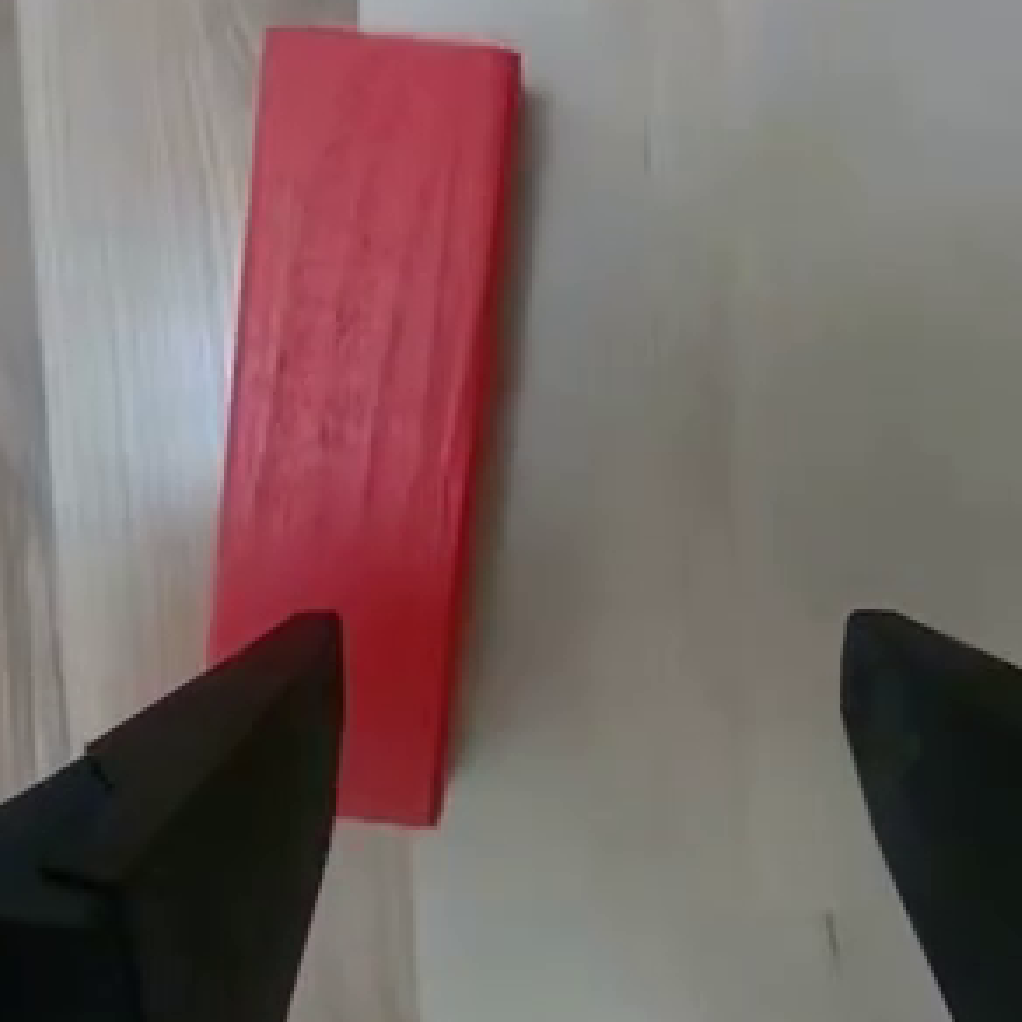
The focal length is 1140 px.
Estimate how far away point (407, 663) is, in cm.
13.1
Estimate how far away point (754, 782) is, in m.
0.145
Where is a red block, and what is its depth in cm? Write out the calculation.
Position in the image: (386, 110)
Edge pixels: (232, 413), (483, 437)
Size in pixels = √((483 - 232)² + (437 - 413)²) = 252 px
Actual size ≈ 2.9 cm
Depth = focal length · actual size / size in pixels = 1140 · 2.9 / 252 = 13.1 cm
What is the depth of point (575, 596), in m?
0.144
